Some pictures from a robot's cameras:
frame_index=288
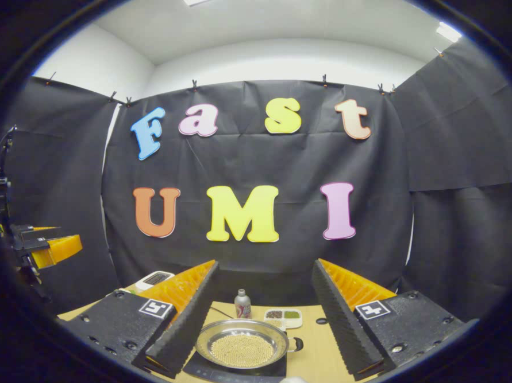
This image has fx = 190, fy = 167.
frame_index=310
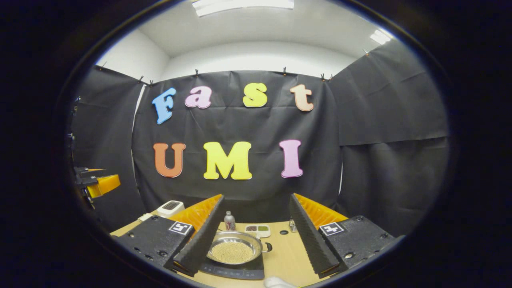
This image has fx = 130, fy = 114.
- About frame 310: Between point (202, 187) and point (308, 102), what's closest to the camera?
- Point (202, 187), by the look of it.
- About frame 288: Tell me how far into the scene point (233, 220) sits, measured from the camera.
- About 88.0 centimetres.
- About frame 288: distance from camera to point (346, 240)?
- About 77.7 centimetres from the camera.
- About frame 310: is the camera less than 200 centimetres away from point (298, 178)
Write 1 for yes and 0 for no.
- 1
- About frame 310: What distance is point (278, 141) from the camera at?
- Its depth is about 94.1 centimetres.
